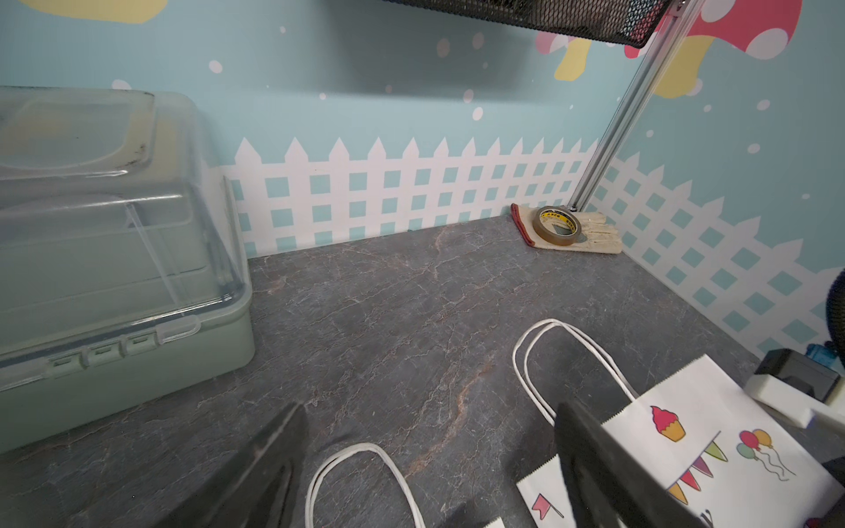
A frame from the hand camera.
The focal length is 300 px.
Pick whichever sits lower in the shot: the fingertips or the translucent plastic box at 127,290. In the shot, the fingertips appear lower than the translucent plastic box at 127,290.
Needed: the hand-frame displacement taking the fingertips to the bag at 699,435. To get to the bag at 699,435: 22.8 cm right, 14.9 cm down and 9.4 cm forward.
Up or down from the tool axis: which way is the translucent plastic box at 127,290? To aim directly at the translucent plastic box at 127,290, the end effector must shift, in its own frame, down.
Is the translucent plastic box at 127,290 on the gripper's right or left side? Left, as far as I can tell.
